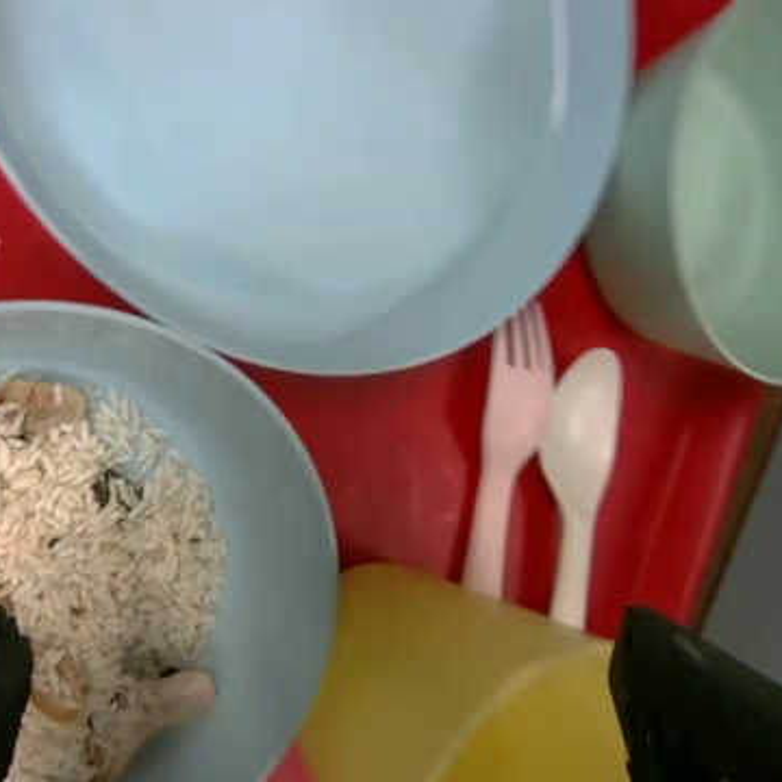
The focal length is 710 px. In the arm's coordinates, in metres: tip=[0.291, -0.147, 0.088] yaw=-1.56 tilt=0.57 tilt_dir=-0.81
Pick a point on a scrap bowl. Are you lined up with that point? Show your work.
Scrap bowl: at (250, 465)
Going straight down, the gripper lands at: (161, 499)
Offset right in the picture ≈ 0.019 m
Offset up in the picture ≈ 0.010 m
Picture right, in the arm's axes = (cos(yaw), sin(yaw)) = (cos(-1.56), sin(-1.56)) = (0.011, -1.000)
Picture up, in the arm's axes = (-sin(yaw), cos(yaw)) = (1.000, 0.011)
Move = offset right × picture right + offset up × picture up = 0.019 × (0.011, -1.000) + 0.010 × (1.000, 0.011) = (0.010, -0.019) m
New position = tip + move = (0.291, -0.147) + (0.010, -0.019) = (0.301, -0.166) m
Length of the move = √(0.010² + (-0.019)²) = 0.021 m
Lined up (within 0.02 m)? 0.021 ≥ 0.02, so no
